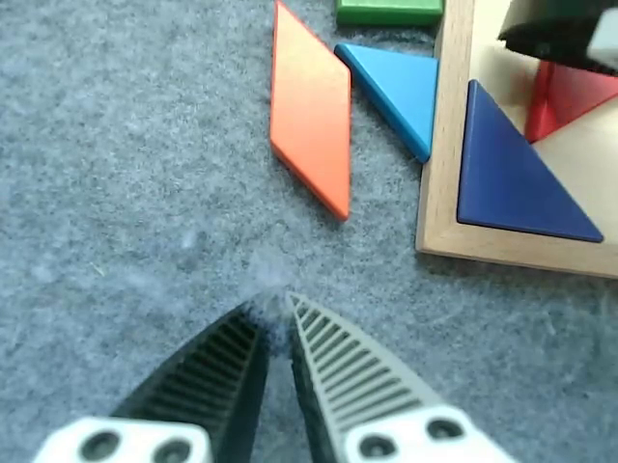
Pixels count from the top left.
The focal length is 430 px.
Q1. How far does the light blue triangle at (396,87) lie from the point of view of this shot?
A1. Close to 5.5 in.

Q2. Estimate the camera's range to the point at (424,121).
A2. The camera is 5.4 in from the point at (424,121).

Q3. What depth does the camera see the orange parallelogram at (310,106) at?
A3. The camera is 5.4 in from the orange parallelogram at (310,106).

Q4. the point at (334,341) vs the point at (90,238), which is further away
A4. The point at (90,238) is further away.

